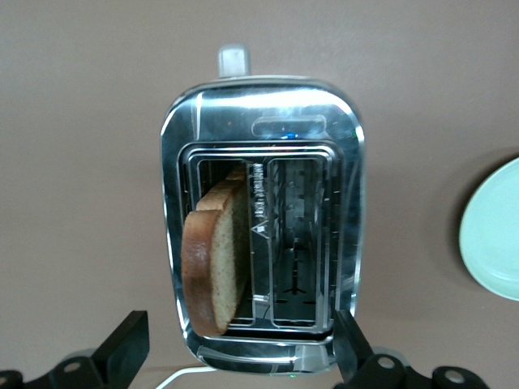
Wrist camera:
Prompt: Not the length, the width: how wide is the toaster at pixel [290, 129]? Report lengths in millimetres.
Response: 150 millimetres

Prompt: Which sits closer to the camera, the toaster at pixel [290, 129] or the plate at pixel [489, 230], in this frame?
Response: the toaster

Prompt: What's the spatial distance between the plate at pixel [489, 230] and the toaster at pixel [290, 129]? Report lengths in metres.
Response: 0.334 metres

